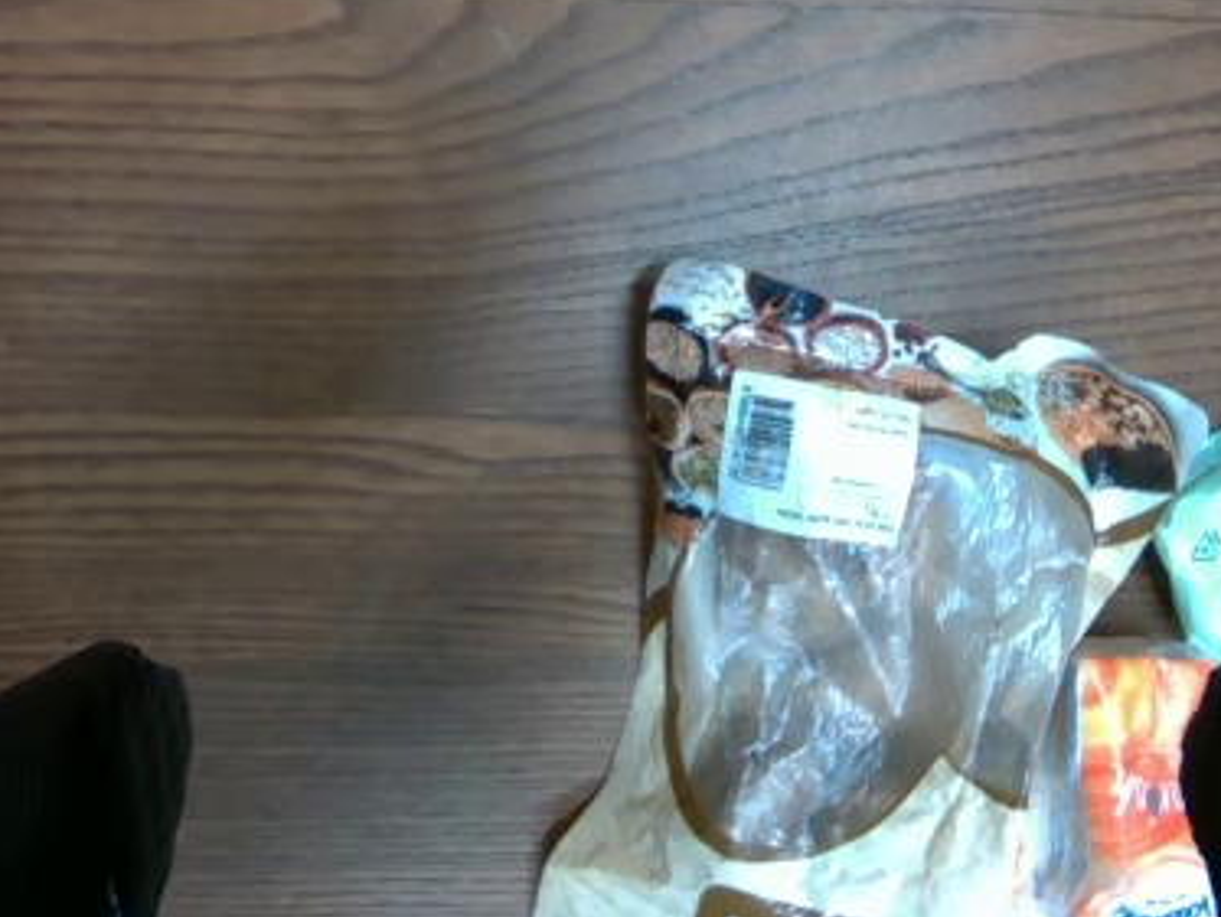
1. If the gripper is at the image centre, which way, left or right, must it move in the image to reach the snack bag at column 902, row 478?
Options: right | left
right
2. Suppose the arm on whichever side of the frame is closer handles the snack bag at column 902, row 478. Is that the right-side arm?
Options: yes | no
yes
